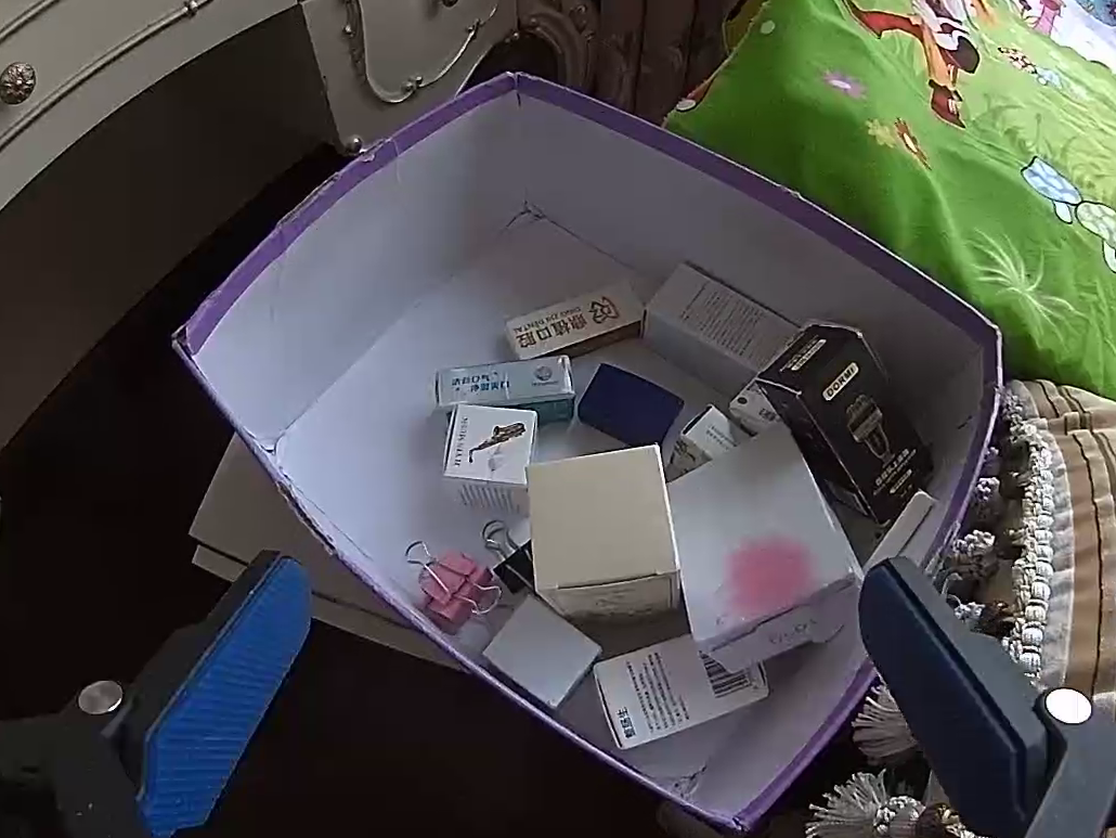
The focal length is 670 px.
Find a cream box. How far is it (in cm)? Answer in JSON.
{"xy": [600, 531], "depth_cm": 23.3}
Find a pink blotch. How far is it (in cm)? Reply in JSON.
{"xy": [763, 564], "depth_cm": 24.1}
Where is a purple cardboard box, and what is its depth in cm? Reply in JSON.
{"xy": [335, 266], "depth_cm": 33.2}
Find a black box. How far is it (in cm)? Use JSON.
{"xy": [850, 417], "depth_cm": 26.0}
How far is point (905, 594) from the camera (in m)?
0.087
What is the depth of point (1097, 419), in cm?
22.9
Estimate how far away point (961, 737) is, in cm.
6.5
